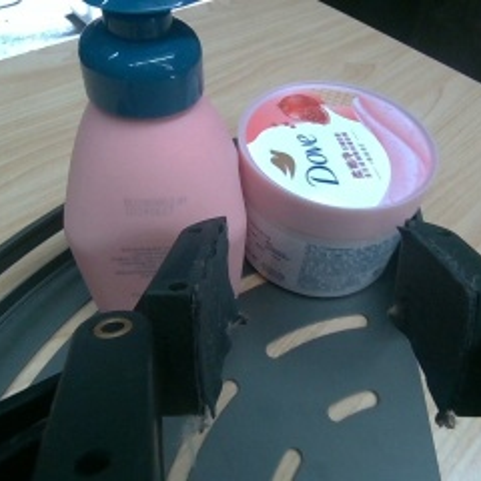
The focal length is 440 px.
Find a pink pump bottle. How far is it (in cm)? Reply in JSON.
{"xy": [155, 161], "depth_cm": 14.3}
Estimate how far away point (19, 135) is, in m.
0.295
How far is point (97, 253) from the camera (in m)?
0.161
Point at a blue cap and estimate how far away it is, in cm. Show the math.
Position in the image: (141, 45)
Edges: (81, 59), (201, 59)
Size in the image = 201 − 81 = 120 px
Physical size ≈ 3.5 cm
Depth = focal length × physical size ÷ size in the image = 440 × 3.5 ÷ 120 = 12.8 cm
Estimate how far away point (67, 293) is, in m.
0.219
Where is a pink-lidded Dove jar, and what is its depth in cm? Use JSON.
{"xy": [337, 153], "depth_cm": 20.1}
